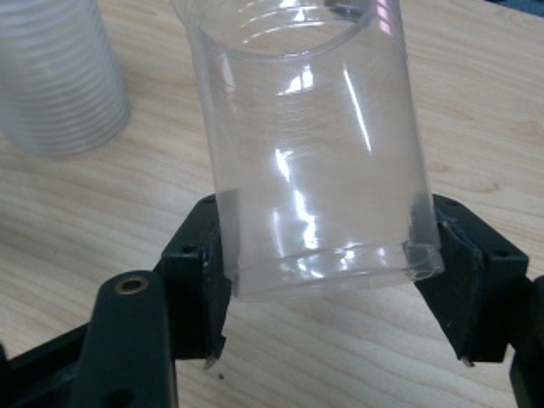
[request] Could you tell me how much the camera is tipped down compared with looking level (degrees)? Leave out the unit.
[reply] 56
